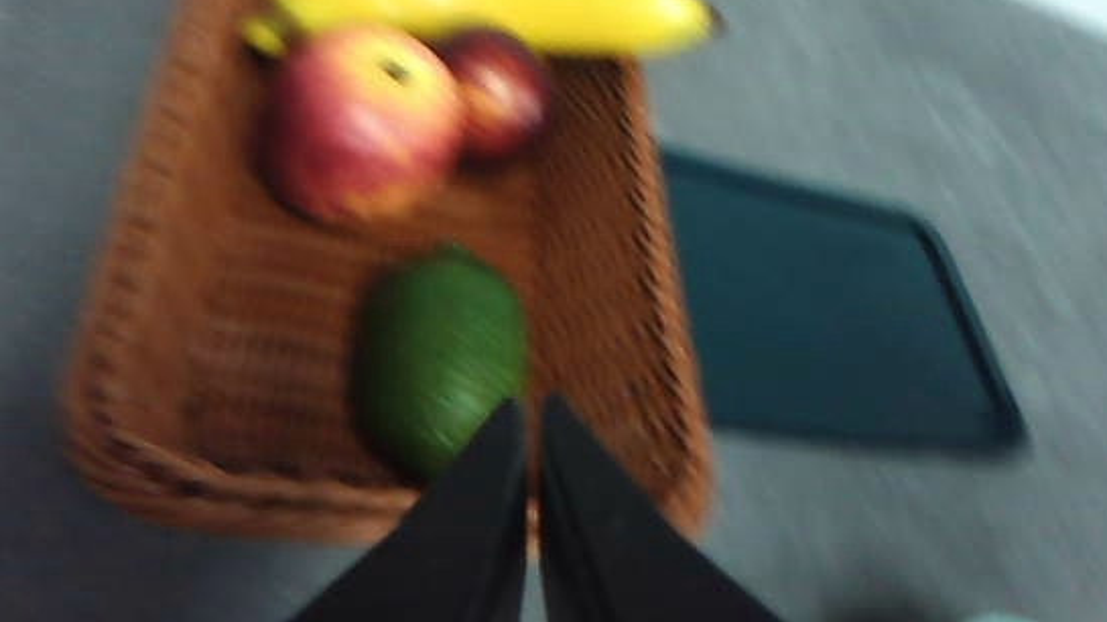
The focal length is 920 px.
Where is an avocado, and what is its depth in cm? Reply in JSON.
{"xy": [441, 354], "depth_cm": 28.7}
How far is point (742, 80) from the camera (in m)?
0.58
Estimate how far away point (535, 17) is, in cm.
39.7
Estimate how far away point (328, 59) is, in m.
0.32
